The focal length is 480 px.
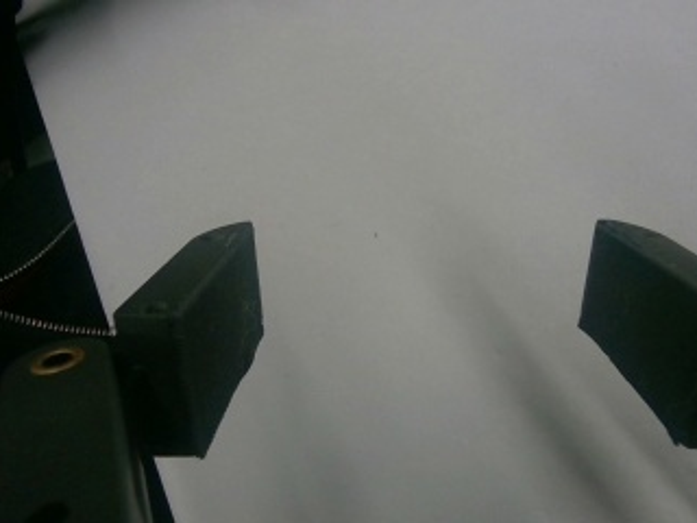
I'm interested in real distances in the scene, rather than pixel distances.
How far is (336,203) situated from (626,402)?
125mm

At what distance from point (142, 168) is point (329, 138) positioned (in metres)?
0.100

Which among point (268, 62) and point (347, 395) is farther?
point (268, 62)

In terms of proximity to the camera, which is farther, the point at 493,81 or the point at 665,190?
the point at 493,81

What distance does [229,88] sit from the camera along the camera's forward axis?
0.815ft

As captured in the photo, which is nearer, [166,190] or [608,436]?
[608,436]

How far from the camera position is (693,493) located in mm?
116

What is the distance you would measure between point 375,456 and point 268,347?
0.056 metres

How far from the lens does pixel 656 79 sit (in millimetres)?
168

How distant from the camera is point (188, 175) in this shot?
231mm

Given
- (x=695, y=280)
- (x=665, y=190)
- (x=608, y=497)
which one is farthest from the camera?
(x=665, y=190)

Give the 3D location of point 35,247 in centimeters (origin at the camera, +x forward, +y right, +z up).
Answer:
(27.6, -17.2, 0.8)

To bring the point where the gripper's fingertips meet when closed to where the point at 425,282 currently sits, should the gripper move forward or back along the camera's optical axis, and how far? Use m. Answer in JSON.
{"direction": "forward", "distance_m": 0.056}

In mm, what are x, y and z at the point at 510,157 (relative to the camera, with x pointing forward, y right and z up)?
(176, 62, 40)

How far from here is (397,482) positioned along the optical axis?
0.471 feet

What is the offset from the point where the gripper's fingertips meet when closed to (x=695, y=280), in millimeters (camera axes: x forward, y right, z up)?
(-40, 37, 3)

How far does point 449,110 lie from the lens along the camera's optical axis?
7.69 inches

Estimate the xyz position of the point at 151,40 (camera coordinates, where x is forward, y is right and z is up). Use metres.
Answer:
(0.293, -0.117, 0.132)

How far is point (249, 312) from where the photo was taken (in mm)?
99

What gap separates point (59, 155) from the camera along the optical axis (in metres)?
0.274

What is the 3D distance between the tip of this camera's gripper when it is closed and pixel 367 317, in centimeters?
6.1

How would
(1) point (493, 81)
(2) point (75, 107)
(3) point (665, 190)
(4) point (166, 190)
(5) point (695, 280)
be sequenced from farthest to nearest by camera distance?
(2) point (75, 107), (4) point (166, 190), (1) point (493, 81), (3) point (665, 190), (5) point (695, 280)

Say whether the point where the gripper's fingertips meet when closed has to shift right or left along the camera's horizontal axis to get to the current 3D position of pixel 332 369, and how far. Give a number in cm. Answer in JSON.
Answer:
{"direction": "left", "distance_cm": 2.4}

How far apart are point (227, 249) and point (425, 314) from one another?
0.089m

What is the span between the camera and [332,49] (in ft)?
0.771

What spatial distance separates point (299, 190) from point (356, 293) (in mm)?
56

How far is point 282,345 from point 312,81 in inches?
5.08
